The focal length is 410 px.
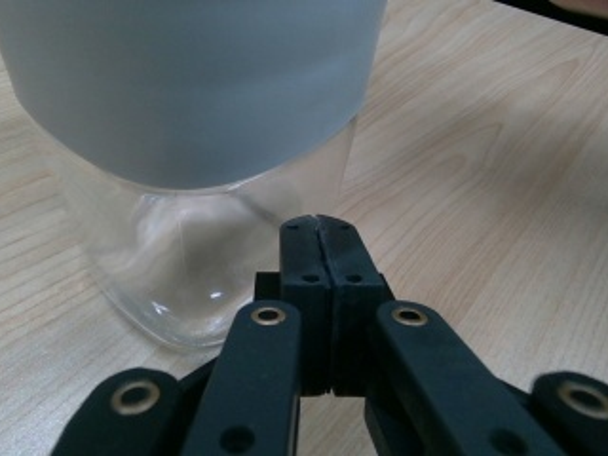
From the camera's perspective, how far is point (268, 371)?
0.197 ft

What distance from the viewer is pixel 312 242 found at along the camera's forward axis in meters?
0.105

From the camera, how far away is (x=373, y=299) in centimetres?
8.3

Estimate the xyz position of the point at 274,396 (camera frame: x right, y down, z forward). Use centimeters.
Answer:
(-0.4, 2.3, 5.5)

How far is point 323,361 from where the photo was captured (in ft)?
0.282

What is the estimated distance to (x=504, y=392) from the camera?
5.8 centimetres

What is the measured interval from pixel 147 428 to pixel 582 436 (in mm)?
54

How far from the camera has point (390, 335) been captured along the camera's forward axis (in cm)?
7.0

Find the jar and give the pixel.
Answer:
(185, 143)

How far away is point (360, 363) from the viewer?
0.281ft

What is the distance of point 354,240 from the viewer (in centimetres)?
10.4

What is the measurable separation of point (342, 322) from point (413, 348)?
0.062 ft

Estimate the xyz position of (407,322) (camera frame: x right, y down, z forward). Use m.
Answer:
(0.018, 0.017, 0.074)
